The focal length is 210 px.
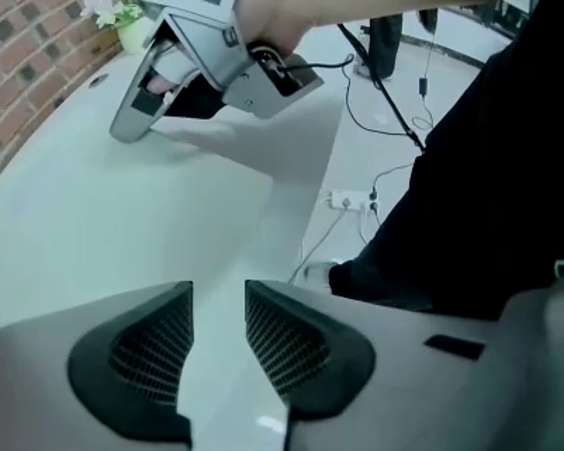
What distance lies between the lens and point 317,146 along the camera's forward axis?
22.8 cm

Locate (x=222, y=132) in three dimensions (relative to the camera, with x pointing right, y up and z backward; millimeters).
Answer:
(-69, 112, -233)

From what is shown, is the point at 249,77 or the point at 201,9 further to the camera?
the point at 249,77

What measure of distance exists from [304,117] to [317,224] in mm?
785

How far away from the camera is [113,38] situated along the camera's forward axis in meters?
0.313

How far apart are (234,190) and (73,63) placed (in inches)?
22.37

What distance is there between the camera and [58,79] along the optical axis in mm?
242

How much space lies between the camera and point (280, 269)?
183mm

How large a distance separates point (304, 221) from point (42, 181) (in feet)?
1.302

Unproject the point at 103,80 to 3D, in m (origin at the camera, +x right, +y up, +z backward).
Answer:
(-0.392, 0.317, -0.292)

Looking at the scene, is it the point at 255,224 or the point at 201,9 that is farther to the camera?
the point at 255,224

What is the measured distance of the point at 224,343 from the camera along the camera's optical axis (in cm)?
16.3

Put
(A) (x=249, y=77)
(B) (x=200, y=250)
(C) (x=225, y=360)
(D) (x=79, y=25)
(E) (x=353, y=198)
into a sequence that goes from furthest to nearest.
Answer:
1. (E) (x=353, y=198)
2. (D) (x=79, y=25)
3. (B) (x=200, y=250)
4. (C) (x=225, y=360)
5. (A) (x=249, y=77)

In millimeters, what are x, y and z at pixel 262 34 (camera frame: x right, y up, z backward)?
(-6, 121, -103)

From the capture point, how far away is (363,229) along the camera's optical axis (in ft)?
3.288

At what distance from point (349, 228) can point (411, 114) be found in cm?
104.3

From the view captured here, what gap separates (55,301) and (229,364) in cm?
20.5

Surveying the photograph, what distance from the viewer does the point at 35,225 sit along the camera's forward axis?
0.177 metres

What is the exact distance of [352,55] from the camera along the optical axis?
0.323 metres

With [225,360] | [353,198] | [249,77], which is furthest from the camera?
[353,198]

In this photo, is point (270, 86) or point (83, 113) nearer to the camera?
point (270, 86)

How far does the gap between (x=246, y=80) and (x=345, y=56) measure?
0.321 meters

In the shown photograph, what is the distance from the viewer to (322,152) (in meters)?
0.225
